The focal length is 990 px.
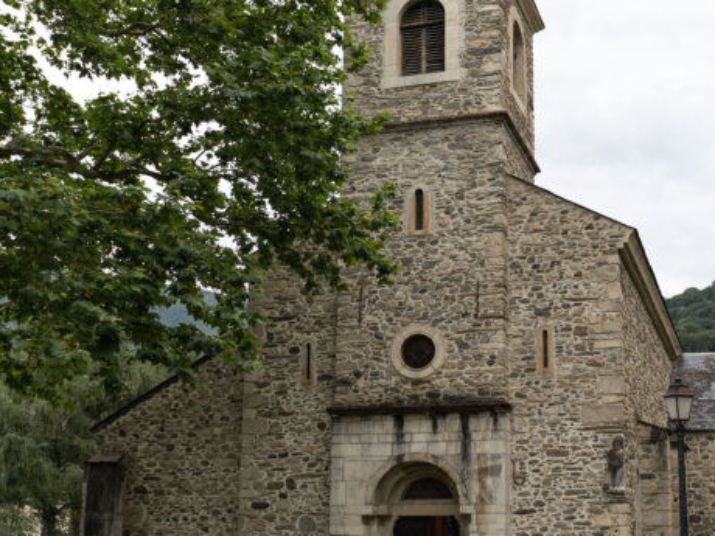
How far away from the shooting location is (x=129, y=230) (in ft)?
41.0

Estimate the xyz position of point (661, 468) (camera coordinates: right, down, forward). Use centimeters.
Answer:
(635, 418, 2058)

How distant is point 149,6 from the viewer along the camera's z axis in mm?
13462

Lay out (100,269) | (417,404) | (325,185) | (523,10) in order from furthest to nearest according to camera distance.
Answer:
(523,10)
(417,404)
(325,185)
(100,269)

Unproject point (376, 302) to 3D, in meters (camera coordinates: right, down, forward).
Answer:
(0.41, 0.69, 20.40)

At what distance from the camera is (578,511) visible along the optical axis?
18.4m

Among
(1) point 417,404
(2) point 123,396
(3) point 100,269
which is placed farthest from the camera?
(2) point 123,396

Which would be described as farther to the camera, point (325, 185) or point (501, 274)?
point (501, 274)

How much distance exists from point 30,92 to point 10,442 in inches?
1026

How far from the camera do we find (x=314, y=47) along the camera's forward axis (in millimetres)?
14256

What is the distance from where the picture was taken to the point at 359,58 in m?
15.9

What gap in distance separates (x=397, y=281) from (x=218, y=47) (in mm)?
8069

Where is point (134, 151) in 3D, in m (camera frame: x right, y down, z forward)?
(-2.90, -1.54, 13.22)

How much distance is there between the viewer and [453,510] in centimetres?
1949

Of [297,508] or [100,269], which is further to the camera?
[297,508]

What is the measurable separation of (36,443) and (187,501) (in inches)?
765

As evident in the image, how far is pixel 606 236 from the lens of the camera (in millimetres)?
19428

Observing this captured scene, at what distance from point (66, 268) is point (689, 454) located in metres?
17.8

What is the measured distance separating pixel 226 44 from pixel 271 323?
874 centimetres

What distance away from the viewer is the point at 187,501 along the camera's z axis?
70.6ft

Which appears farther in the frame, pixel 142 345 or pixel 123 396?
pixel 123 396

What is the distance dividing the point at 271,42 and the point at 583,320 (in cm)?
876

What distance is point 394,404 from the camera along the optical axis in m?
19.6
